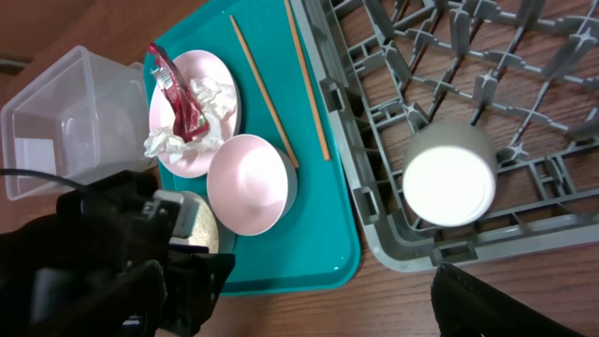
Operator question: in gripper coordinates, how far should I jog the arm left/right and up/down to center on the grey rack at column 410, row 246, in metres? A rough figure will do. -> right 0.10 m, down 0.10 m
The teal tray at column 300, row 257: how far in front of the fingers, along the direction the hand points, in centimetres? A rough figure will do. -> approx. 23 cm
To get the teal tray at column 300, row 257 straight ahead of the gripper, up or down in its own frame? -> down
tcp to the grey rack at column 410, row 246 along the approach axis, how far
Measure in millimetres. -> approx. 134 mm
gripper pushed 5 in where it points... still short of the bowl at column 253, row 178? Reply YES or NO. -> YES
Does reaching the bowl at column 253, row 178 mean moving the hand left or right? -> left
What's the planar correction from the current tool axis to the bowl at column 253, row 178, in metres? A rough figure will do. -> left 0.06 m, down 0.11 m
